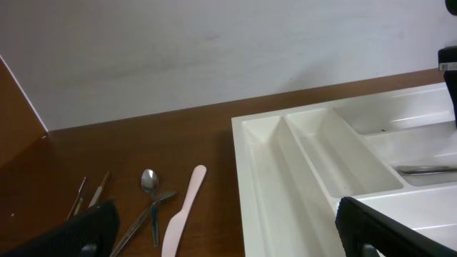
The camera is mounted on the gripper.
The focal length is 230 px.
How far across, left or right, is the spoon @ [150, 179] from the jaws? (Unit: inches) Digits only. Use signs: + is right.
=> -5.0
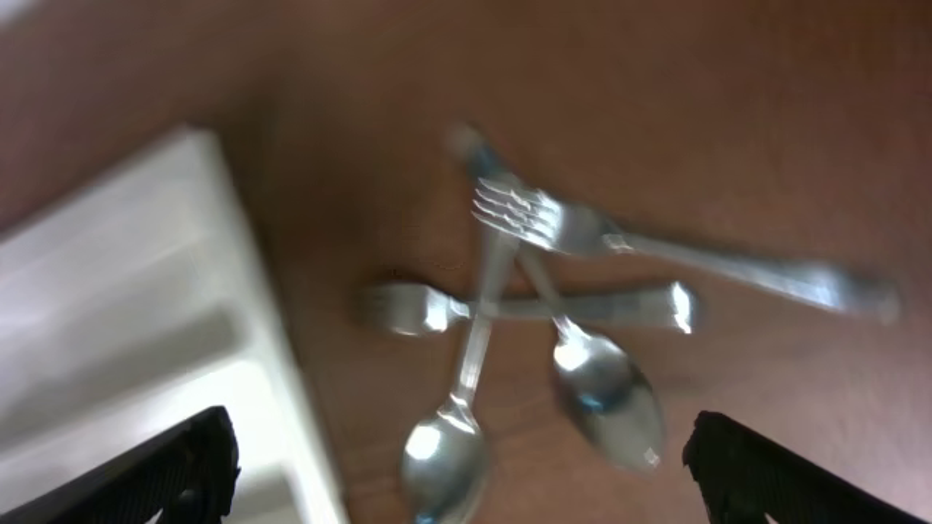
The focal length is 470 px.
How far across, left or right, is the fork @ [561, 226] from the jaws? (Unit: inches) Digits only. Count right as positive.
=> 1.9
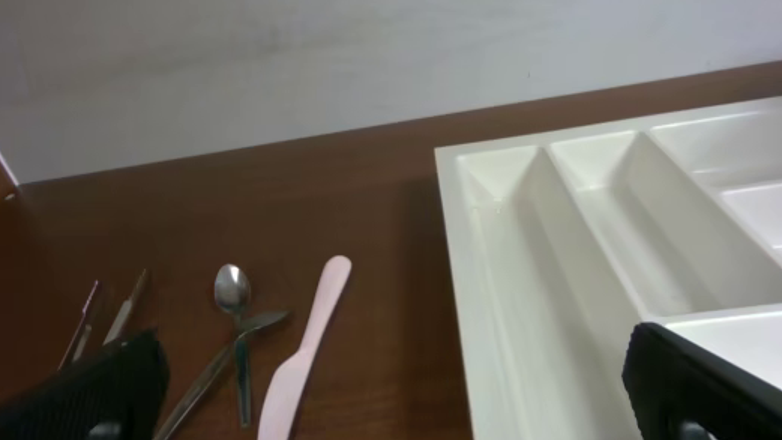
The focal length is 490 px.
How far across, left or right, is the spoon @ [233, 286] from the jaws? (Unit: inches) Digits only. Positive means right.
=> -5.0
